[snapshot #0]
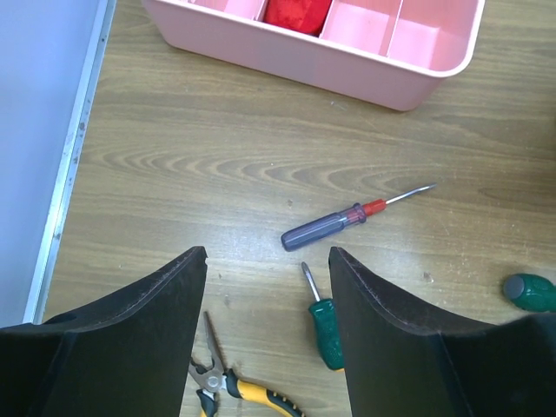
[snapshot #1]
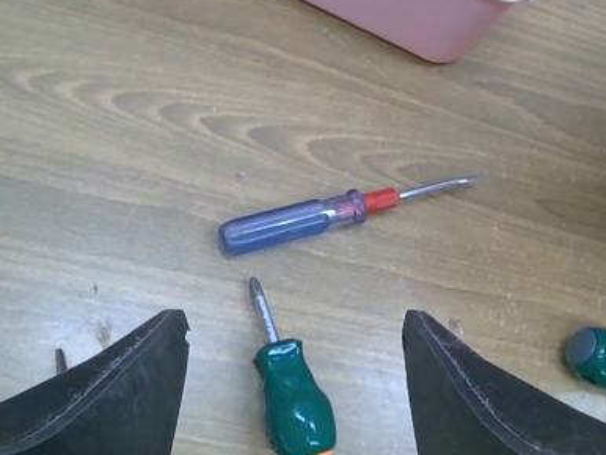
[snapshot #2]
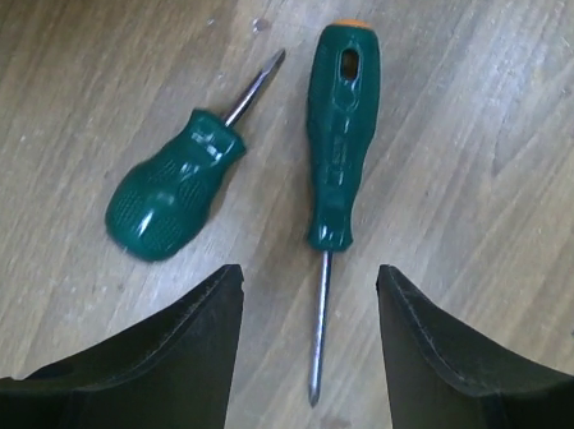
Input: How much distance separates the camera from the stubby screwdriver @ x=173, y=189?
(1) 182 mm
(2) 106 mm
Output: (1)
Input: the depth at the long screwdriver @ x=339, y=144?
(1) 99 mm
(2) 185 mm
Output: (2)
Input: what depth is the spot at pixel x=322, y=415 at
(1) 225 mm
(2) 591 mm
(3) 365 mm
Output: (1)
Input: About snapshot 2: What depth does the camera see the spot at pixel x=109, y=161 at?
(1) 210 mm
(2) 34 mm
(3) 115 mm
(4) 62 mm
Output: (1)
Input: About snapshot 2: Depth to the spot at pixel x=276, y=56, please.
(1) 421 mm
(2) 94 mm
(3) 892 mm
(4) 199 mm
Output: (4)
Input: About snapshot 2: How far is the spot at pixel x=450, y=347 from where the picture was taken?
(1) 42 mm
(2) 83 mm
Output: (2)
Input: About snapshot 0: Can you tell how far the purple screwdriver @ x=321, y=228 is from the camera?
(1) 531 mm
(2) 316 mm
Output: (2)
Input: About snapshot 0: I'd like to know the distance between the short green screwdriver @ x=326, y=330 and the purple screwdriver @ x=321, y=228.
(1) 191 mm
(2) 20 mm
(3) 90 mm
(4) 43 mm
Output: (3)
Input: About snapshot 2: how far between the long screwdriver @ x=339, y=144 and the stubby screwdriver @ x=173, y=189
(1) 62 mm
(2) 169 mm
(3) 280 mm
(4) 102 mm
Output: (1)
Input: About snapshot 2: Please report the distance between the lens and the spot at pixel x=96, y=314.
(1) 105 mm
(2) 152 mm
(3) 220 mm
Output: (3)
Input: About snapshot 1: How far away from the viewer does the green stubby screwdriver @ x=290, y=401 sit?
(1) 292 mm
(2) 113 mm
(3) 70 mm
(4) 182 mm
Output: (1)
